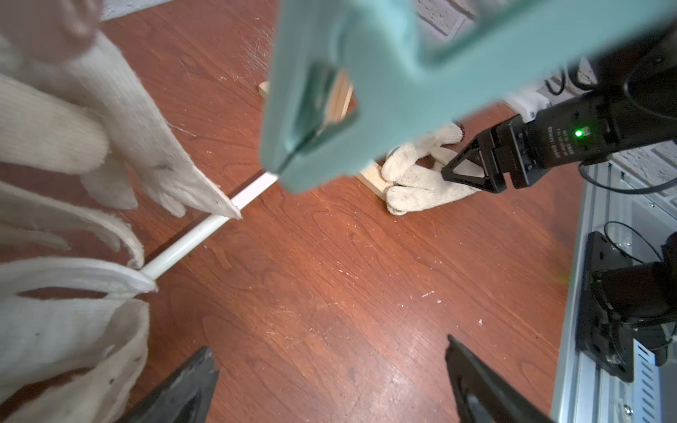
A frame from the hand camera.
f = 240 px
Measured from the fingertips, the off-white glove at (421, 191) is 26.5 centimeters away.
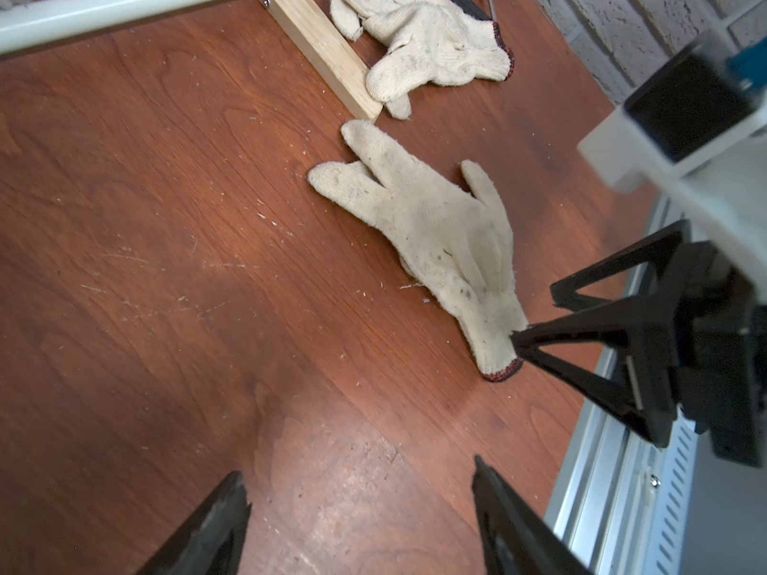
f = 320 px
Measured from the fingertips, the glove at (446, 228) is 18.5 centimeters away.
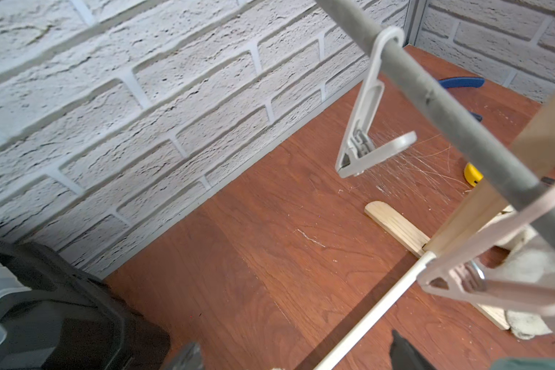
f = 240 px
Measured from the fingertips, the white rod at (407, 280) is 27.3 centimeters away.
